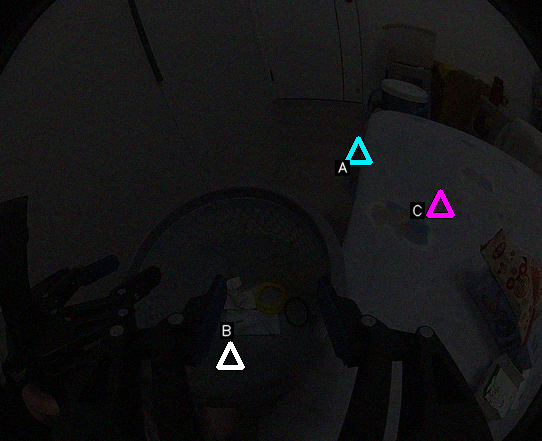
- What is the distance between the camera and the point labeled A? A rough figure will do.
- 45 cm
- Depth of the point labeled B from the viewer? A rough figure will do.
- 35 cm
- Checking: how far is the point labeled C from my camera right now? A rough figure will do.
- 21 cm
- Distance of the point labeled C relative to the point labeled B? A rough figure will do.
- 45 cm
